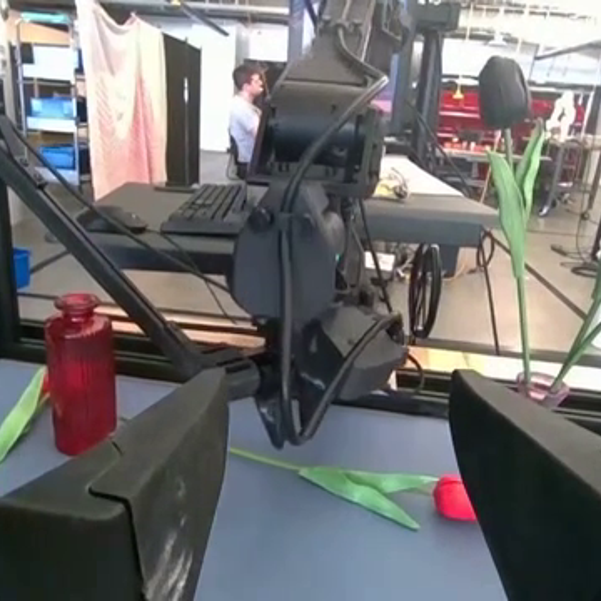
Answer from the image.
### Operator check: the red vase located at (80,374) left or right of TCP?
For the red vase located at (80,374), it's left.

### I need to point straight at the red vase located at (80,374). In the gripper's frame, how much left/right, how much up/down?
It's 0.181 m left and 0.150 m down.

